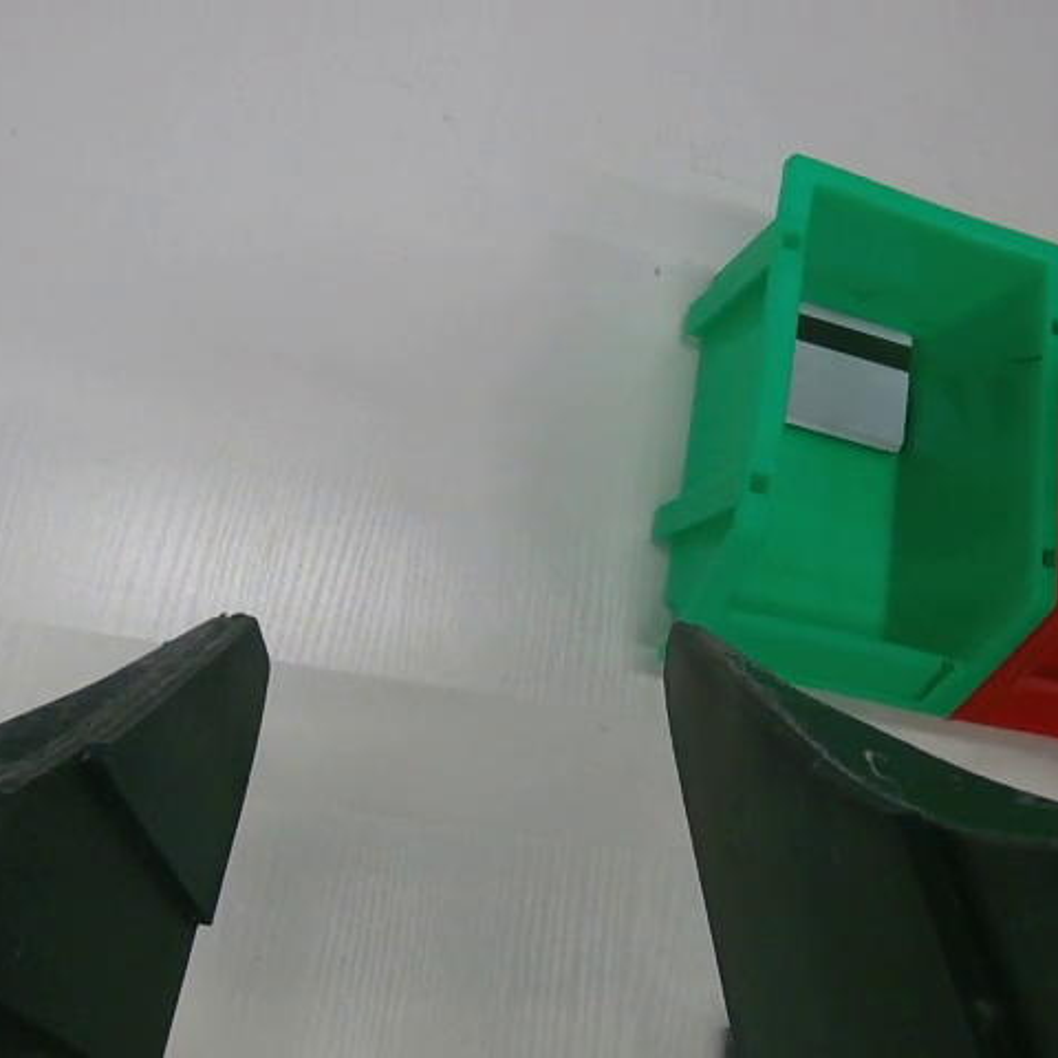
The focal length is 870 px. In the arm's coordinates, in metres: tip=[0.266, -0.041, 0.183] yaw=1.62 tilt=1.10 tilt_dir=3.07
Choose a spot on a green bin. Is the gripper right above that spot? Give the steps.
Green bin: pixel (882, 574)
Going straight down, the gripper lands at: (375, 673)
Gap right in the picture ≈ 0.211 m
Gap up in the picture ≈ 0.045 m
Picture right, in the arm's axes = (cos(yaw), sin(yaw)) = (cos(1.62), sin(1.62)) = (-0.049, 0.999)
Picture up, in the arm's axes = (-sin(yaw), cos(yaw)) = (-0.999, -0.049)
Move = gap right × picture right + gap up × picture up = 0.211 × (-0.049, 0.999) + 0.045 × (-0.999, -0.049) = (-0.055, 0.209) m
Target = tip + move = (0.266, -0.041) + (-0.055, 0.209) = (0.211, 0.168) m
Distance to move = √((-0.055)² + 0.209²) = 0.216 m
Lined up (within 0.02 m)? 0.216 ≥ 0.02, so no
